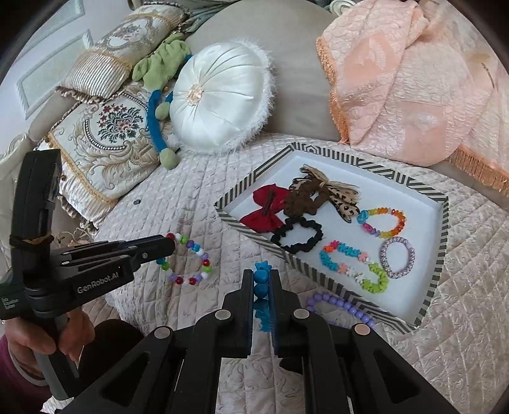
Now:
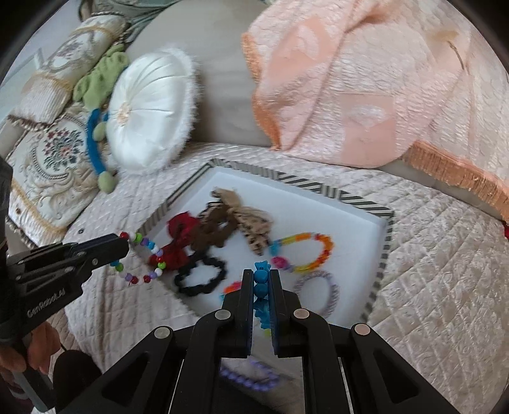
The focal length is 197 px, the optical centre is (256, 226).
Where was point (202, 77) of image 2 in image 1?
[276, 71]
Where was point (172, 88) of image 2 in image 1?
[251, 76]
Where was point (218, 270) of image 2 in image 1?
[315, 232]
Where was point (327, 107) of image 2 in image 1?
[391, 110]
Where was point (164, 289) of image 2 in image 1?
[257, 249]
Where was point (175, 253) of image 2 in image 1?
[269, 216]
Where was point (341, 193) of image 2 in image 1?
[409, 179]
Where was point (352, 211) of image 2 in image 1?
[416, 196]
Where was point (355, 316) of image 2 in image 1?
[428, 273]
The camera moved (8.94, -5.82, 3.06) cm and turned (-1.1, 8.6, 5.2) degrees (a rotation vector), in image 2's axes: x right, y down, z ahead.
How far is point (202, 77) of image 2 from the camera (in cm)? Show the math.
Match in image 1: (276, 71)
Lens distortion: too large to triangulate
Depth: about 37.3 cm
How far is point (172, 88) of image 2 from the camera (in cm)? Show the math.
Match in image 1: (251, 76)
Lens distortion: too large to triangulate
Depth: about 33.5 cm
